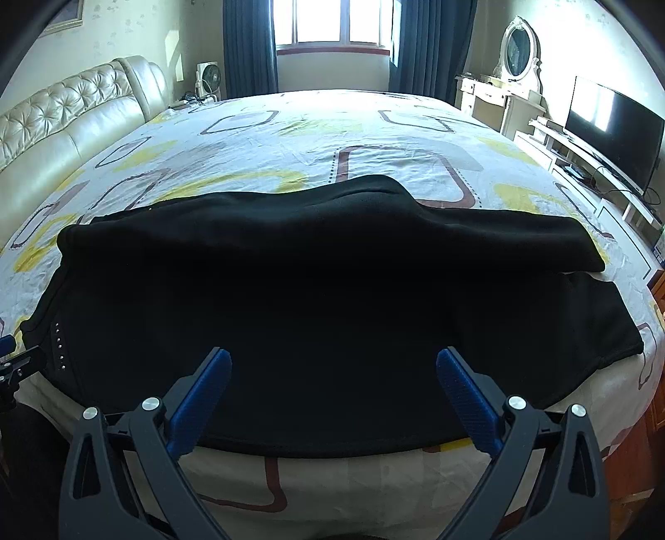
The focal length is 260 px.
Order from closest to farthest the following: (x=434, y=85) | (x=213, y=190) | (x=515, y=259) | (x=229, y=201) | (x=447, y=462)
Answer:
(x=447, y=462) → (x=515, y=259) → (x=229, y=201) → (x=213, y=190) → (x=434, y=85)

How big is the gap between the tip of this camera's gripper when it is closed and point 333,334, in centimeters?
4.7

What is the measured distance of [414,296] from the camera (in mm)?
196

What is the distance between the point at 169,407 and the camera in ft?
0.20

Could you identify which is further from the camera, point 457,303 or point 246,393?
point 457,303

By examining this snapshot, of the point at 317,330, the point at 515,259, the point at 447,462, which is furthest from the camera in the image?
the point at 515,259

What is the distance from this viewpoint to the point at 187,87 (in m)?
1.69

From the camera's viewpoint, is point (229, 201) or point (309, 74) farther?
point (309, 74)

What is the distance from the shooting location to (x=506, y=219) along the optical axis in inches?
10.86

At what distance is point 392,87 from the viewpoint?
2259 mm

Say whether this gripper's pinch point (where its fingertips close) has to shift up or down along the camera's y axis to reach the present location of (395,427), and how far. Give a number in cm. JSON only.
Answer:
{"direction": "down", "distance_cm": 5.4}

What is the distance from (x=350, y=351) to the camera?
0.549 feet

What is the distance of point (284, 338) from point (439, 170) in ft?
1.24

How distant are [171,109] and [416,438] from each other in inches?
77.54

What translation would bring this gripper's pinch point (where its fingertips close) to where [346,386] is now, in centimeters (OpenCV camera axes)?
(0.6, 3.3, 2.1)

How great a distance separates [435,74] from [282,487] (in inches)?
130.72

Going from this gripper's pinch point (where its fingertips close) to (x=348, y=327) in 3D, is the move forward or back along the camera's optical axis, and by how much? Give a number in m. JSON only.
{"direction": "forward", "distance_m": 0.051}

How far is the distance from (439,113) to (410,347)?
1.06m

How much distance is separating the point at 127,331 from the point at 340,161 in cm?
38.1

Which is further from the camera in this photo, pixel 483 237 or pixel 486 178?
pixel 486 178

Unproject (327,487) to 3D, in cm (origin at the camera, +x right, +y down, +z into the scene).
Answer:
(-0.4, 11.9, 10.8)

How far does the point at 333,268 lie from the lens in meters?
0.21

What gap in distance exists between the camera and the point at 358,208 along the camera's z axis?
21.2 centimetres

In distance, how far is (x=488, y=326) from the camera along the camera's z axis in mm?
177

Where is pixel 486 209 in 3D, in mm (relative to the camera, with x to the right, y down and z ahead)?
(215, -96, 304)

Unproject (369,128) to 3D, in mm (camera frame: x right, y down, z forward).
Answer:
(87, -370, 552)

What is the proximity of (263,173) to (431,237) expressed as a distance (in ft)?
0.92
